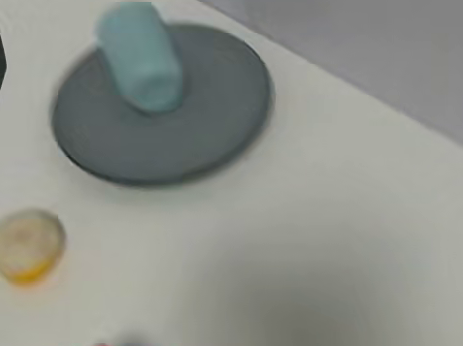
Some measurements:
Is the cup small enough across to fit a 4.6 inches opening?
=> Yes.
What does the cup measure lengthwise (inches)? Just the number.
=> 5.0
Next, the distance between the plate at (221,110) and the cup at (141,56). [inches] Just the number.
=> 4.1
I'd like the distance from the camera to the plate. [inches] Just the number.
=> 26.2
